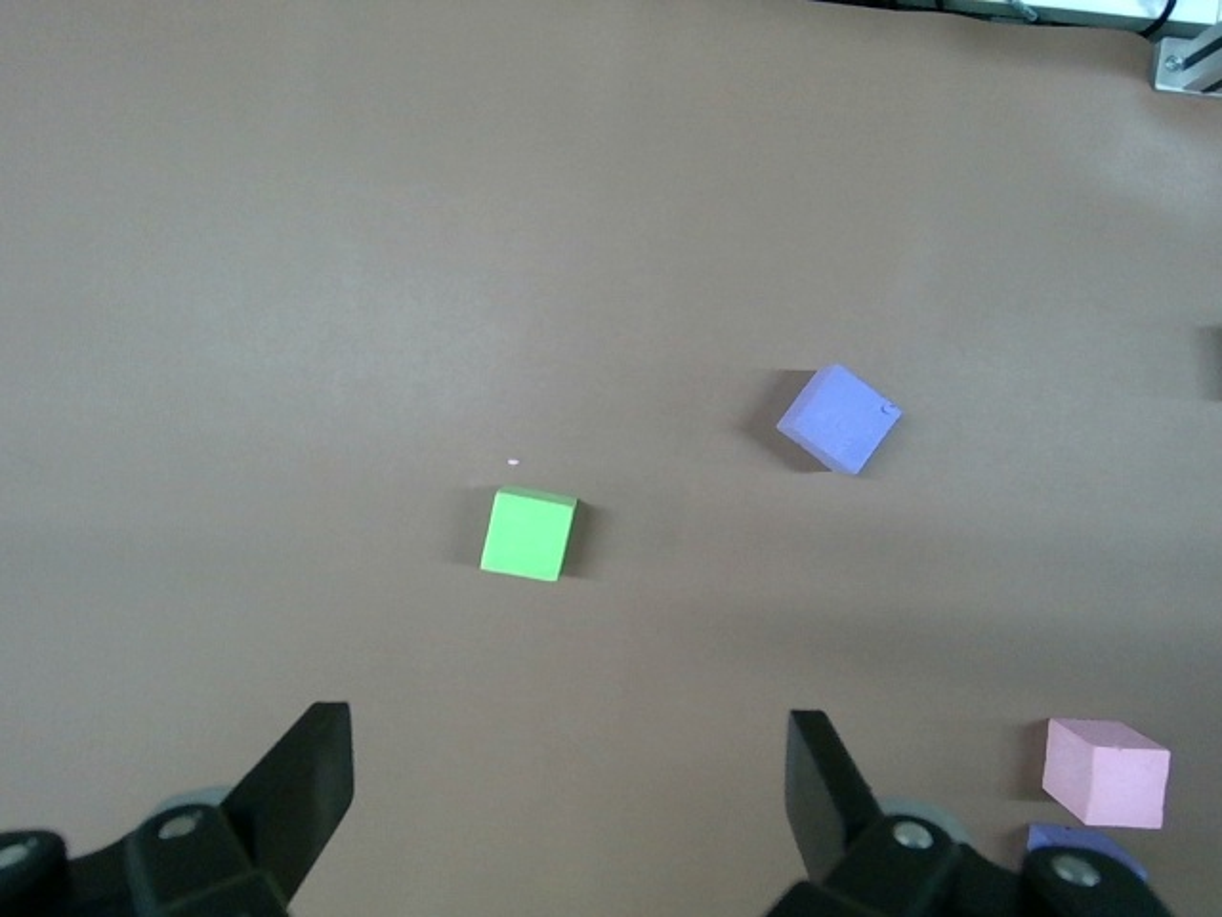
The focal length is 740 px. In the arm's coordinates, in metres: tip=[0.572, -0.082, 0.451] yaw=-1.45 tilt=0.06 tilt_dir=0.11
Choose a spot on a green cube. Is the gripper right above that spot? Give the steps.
Green cube: at (531, 520)
Going straight down, the gripper lands at: (605, 527)
Offset right in the image ≈ -0.055 m
Offset up in the image ≈ 0.013 m
Image right, in the arm's axes = (cos(yaw), sin(yaw)) = (cos(-1.45), sin(-1.45)) = (0.121, -0.993)
Image up, in the arm's axes = (-sin(yaw), cos(yaw)) = (0.993, 0.121)
Move = offset right * image right + offset up * image up = -0.055 * (0.121, -0.993) + 0.013 * (0.993, 0.121) = (0.006, 0.056) m
New position = tip + move = (0.572, -0.082) + (0.006, 0.056) = (0.578, -0.026) m
Distance to move = sqrt(0.006^2 + 0.056^2) = 0.056 m
Lined up (within 0.02 m)? 0.056 >= 0.02, so no
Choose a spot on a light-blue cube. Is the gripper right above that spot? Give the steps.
Light-blue cube: at (837, 419)
Going straight down, the gripper lands at: (605, 527)
Offset right in the image ≈ 0.179 m
Offset up in the image ≈ 0.085 m
Image right, in the arm's axes = (cos(yaw), sin(yaw)) = (cos(-1.45), sin(-1.45)) = (0.121, -0.993)
Image up, in the arm's axes = (-sin(yaw), cos(yaw)) = (0.993, 0.121)
Move = offset right * image right + offset up * image up = 0.179 * (0.121, -0.993) + 0.085 * (0.993, 0.121) = (0.106, -0.167) m
New position = tip + move = (0.572, -0.082) + (0.106, -0.167) = (0.678, -0.249) m
Distance to move = sqrt(0.106^2 + (-0.167)^2) = 0.198 m
Lined up (within 0.02 m)? 0.198 >= 0.02, so no
